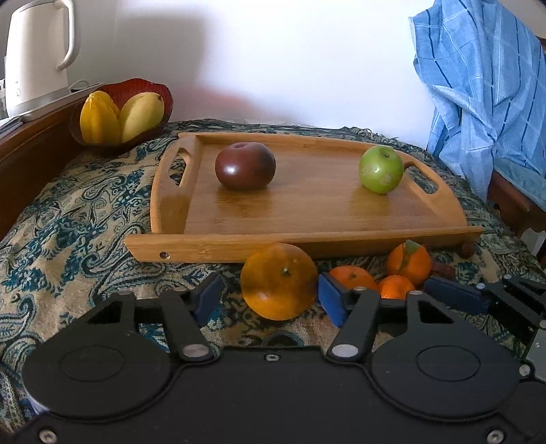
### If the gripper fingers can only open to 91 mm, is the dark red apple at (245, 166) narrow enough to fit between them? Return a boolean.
True

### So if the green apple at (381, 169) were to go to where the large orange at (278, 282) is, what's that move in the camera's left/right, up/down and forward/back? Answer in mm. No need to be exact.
125 mm to the left, 95 mm down, 126 mm back.

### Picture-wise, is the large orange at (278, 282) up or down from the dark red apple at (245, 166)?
Down.

